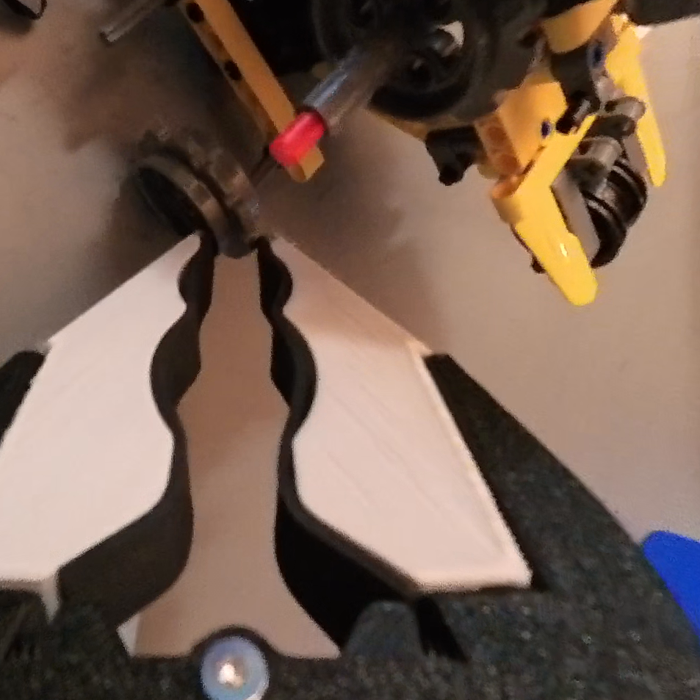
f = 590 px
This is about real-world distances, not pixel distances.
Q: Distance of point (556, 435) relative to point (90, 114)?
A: 27 centimetres
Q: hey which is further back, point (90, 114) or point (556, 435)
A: Point (556, 435)
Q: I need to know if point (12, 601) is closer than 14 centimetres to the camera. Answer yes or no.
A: Yes
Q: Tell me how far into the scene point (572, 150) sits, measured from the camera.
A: 15 centimetres
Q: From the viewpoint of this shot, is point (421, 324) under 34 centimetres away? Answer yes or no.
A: Yes
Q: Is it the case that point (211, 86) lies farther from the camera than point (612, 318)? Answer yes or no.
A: No
